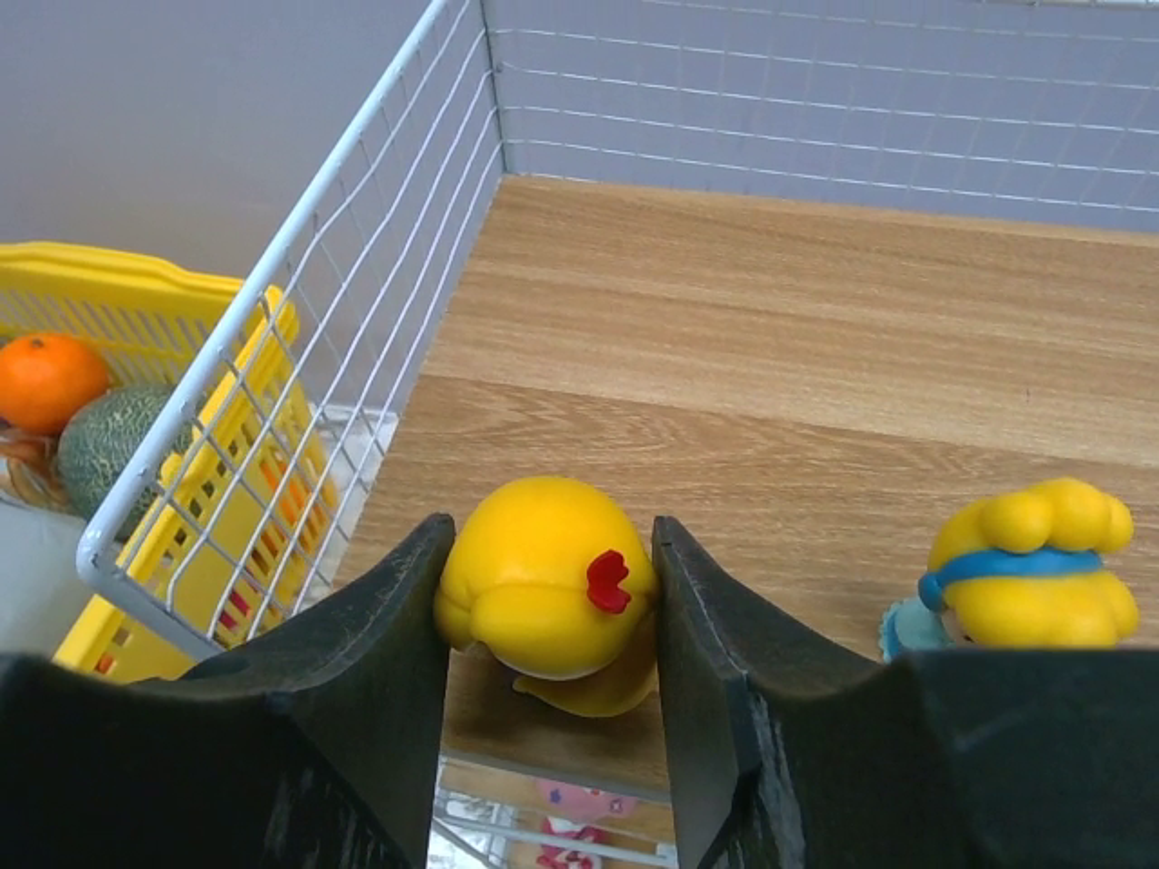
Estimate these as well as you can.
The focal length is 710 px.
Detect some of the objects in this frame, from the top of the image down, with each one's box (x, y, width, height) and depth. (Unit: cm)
- orange fruit: [0, 333, 110, 103], 51.9 cm
- dark green melon: [56, 384, 136, 157], 49.2 cm
- yellow-haired toy figurine: [880, 478, 259, 183], 11.4 cm

